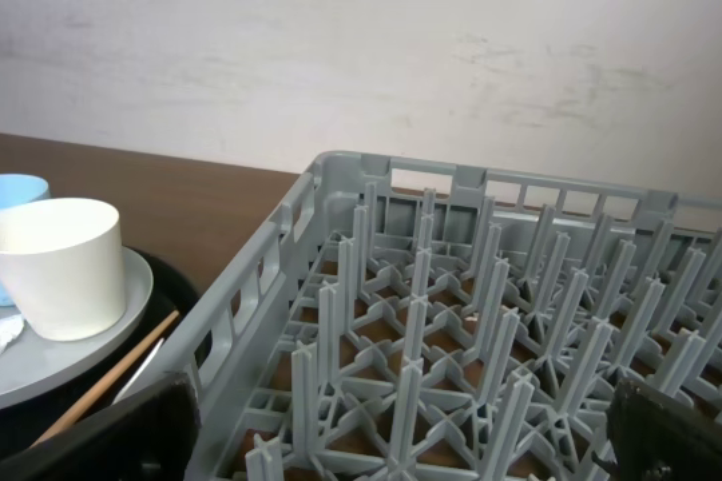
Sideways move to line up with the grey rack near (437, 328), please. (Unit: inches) right 1.1 inches
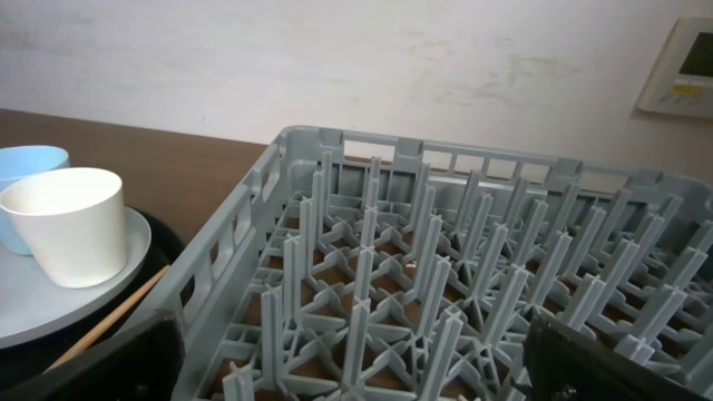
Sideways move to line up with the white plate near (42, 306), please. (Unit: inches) left 9.9 inches
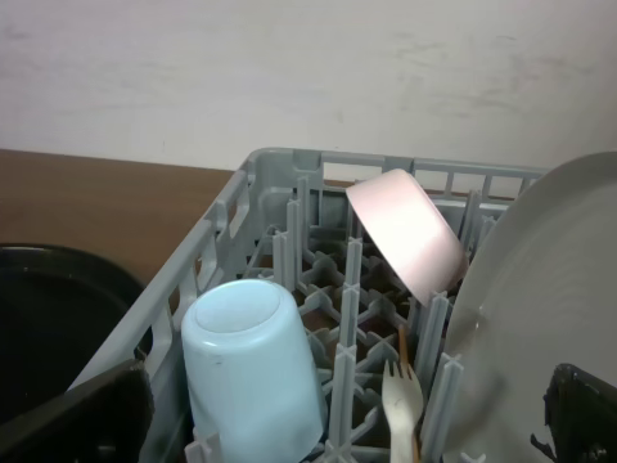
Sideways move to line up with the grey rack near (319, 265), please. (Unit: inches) left 1.1 inches
